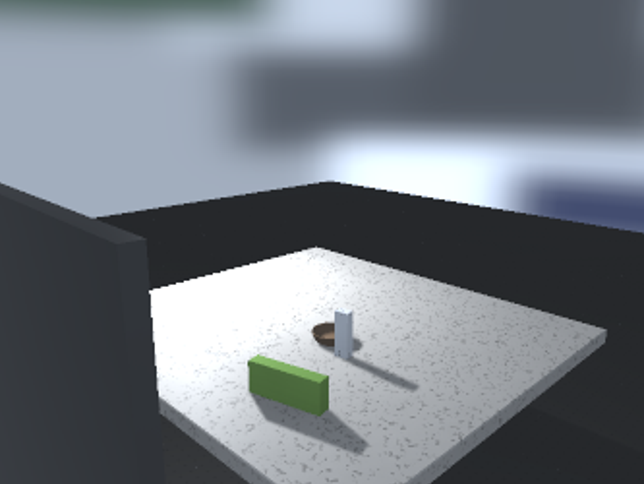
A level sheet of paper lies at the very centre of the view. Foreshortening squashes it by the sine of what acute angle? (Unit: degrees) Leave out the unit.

15

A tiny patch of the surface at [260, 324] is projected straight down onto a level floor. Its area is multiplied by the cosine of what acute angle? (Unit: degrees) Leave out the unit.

0

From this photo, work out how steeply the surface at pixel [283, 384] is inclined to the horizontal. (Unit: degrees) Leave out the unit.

89

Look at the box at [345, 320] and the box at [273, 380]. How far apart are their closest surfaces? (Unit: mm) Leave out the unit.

153

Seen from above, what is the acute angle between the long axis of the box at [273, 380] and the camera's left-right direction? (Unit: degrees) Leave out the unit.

32

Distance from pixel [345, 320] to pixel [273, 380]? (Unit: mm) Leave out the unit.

184

